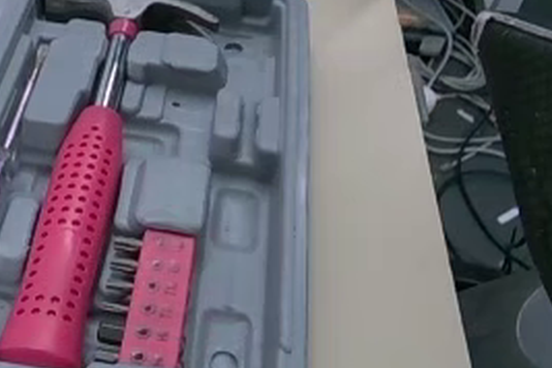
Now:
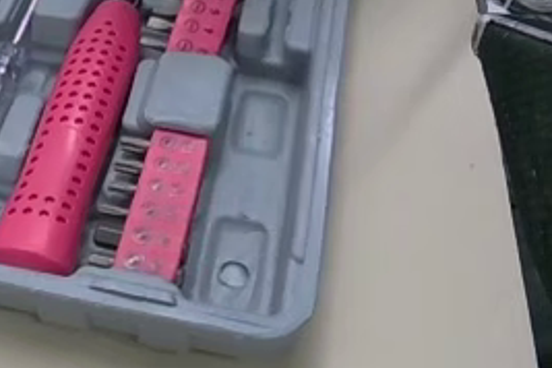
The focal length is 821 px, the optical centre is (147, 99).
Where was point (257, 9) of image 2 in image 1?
[227, 112]
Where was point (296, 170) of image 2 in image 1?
[276, 265]
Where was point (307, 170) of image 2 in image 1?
[286, 265]
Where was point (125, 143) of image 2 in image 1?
[117, 243]
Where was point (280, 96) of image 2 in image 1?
[251, 193]
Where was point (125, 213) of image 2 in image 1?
[124, 310]
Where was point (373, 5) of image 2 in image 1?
[329, 104]
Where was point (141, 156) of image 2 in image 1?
[134, 254]
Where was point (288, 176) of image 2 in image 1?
[268, 271]
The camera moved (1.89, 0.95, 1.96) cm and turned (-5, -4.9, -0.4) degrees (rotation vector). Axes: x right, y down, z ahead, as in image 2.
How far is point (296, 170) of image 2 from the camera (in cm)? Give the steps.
Same point in image 1: (276, 265)
Lens distortion: small
Without the rotation = (276, 265) rotated by (5, 4.9, 0.4) degrees = (346, 195)
Disparity in x = 346 − 296 = 50 px
Pixels from centre = 346 − 147 = 199 px
Depth = (focal length × move right − pixels from centre × move ahead) / disparity = (821 × 1.89 − 199 × 1.96) / 50 = (1551.69 − 390.04) / 50 = 1161.65 / 50 = 23.2 cm
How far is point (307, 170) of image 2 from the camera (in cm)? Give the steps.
Same point in image 1: (286, 265)
Lens distortion: small
Without the rotation = (286, 265) rotated by (5, 4.9, 0.4) degrees = (356, 195)
Disparity in x = 356 − 307 = 49 px
Pixels from centre = 356 − 147 = 209 px
Depth = (focal length × move right − pixels from centre × move ahead) / disparity = (821 × 1.89 − 209 × 1.96) / 49 = (1551.69 − 409.64) / 49 = 1142.05 / 49 = 23.3 cm
